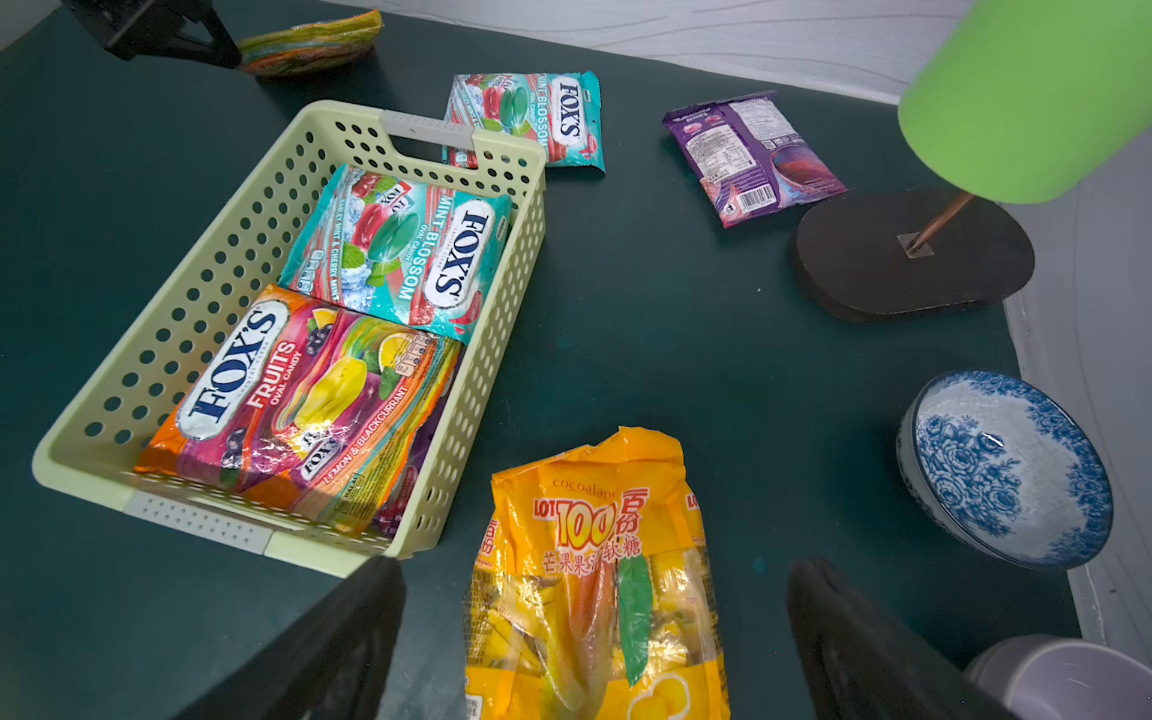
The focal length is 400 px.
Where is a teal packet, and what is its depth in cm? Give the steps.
Location: (398, 248)
Opposite edges: (376, 316), (415, 181)
Size in pixels = √((415 − 376)² + (316 − 181)²) = 141 px
Actual size ≈ 12.2 cm
Distance from the camera = focal length × actual size / size in pixels = 400 × 12.2 / 141 = 34.6 cm
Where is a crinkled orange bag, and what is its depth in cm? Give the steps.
Location: (590, 616)
Opposite edges: (474, 573), (709, 573)
Size in pixels = 709 − 474 = 235 px
Actual size ≈ 13.9 cm
Distance from the camera = focal length × actual size / size in pixels = 400 × 13.9 / 235 = 23.7 cm
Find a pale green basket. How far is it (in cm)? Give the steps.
Location: (134, 398)
Opposite edges: (221, 542), (371, 107)
Size in pixels = √((371 − 221)² + (542 − 107)²) = 460 px
Actual size ≈ 31.0 cm
Distance from the camera = focal length × actual size / size in pixels = 400 × 31.0 / 460 = 27.0 cm
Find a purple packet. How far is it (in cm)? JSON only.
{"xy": [758, 168], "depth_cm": 41.5}
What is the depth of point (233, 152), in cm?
43.3
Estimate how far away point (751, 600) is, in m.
0.275
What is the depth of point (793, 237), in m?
0.394
